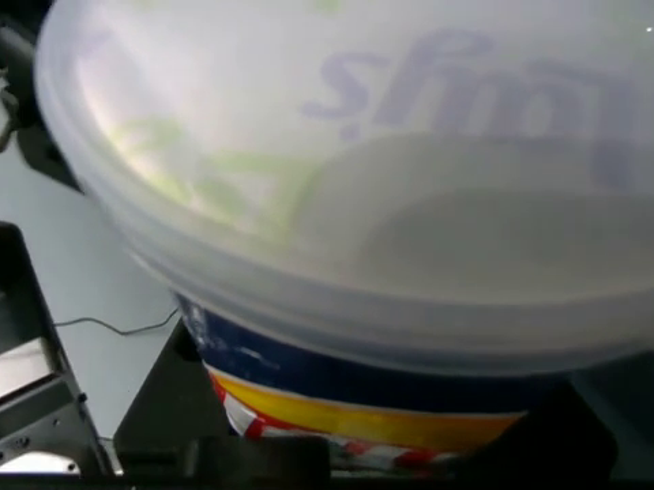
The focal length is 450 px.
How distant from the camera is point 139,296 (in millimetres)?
1346

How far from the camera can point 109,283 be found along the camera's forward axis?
1376mm

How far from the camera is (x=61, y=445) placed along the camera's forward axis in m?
0.425

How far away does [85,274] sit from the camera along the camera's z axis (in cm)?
139.9

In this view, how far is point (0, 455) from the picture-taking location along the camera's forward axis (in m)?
0.422

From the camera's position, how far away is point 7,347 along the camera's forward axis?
1.496 feet

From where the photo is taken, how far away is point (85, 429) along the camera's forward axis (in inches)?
17.31

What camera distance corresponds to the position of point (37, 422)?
0.437 meters
